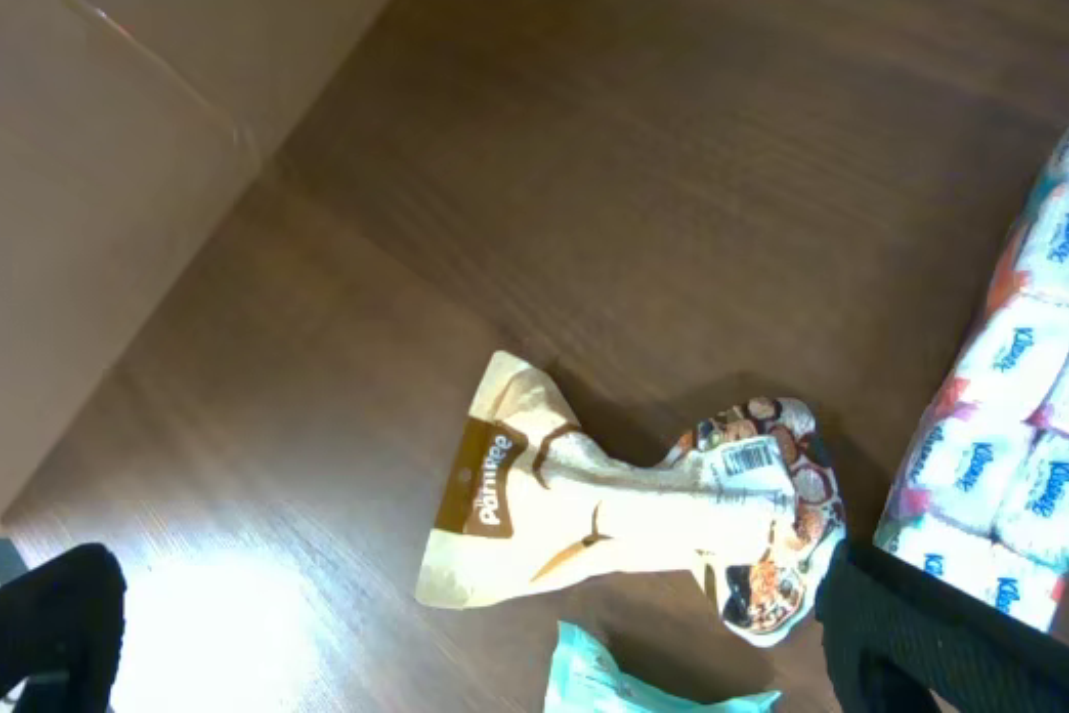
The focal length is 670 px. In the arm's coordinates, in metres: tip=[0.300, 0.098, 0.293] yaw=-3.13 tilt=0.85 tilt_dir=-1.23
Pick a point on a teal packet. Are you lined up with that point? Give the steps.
Teal packet: at (588, 660)
Spot straight below the gripper: (681, 577)
Offset right in the image ≈ -0.047 m
Offset up in the image ≈ -0.040 m
Image right, in the arm's axes = (cos(yaw), sin(yaw)) = (cos(-3.13), sin(-3.13)) = (-1.000, -0.012)
Image up, in the arm's axes = (-sin(yaw), cos(yaw)) = (0.012, -1.000)
Move = offset right · image right + offset up · image up = -0.047 · (-1.000, -0.012) + (-0.040) · (0.012, -1.000) = (0.047, 0.041) m
Goal = tip + move = (0.300, 0.098) + (0.047, 0.041) = (0.347, 0.139) m
Length of the move = √(0.047² + 0.041²) = 0.062 m
Lined up (within 0.02 m)? 0.062 ≥ 0.02, so no
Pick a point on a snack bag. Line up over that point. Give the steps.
Snack bag: at (558, 517)
Spot straight below the gripper: (681, 577)
Offset right in the image ≈ -0.060 m
Offset up in the image ≈ 0.031 m
Image right, in the arm's axes = (cos(yaw), sin(yaw)) = (cos(-3.13), sin(-3.13)) = (-1.000, -0.012)
Image up, in the arm's axes = (-sin(yaw), cos(yaw)) = (0.012, -1.000)
Move = offset right · image right + offset up · image up = -0.060 · (-1.000, -0.012) + 0.031 · (0.012, -1.000) = (0.060, -0.030) m
Goal = tip + move = (0.300, 0.098) + (0.060, -0.030) = (0.360, 0.068) m
Length of the move = √(0.060² + (-0.030)²) = 0.067 m
Lined up before the move (within 0.02 m)? 0.067 ≥ 0.02, so no
